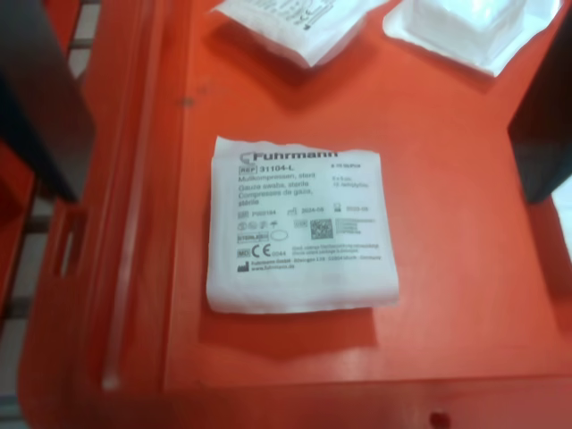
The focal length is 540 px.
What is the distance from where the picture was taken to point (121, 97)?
18.2 centimetres

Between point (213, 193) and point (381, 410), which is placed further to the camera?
point (213, 193)

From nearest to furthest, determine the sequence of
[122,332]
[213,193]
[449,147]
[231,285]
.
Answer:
[122,332] → [231,285] → [213,193] → [449,147]

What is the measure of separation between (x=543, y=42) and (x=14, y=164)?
0.923 feet

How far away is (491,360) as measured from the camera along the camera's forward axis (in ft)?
0.695

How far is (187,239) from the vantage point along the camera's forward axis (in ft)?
0.780

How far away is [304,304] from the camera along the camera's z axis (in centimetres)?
19.8

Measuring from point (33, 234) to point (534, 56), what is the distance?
0.894 feet

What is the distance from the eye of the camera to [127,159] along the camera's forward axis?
0.175 metres

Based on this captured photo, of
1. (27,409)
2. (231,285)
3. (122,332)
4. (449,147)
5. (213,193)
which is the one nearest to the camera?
(27,409)

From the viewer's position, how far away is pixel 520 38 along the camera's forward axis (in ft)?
0.995

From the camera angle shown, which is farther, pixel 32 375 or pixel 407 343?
pixel 407 343

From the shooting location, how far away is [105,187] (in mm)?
161

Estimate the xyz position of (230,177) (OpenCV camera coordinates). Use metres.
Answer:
(-0.023, -0.013, 0.224)

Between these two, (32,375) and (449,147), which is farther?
(449,147)

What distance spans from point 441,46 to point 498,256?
0.415 ft

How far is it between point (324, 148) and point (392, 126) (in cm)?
3.8

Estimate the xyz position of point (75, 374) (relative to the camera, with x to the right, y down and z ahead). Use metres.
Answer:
(-0.050, 0.039, 0.131)

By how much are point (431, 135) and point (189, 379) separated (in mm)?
162

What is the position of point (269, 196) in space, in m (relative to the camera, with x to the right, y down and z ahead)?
(-0.007, -0.005, 0.217)

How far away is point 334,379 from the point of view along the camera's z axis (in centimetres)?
20.7

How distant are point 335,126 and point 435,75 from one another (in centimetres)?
6.6

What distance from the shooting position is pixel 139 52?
201 mm
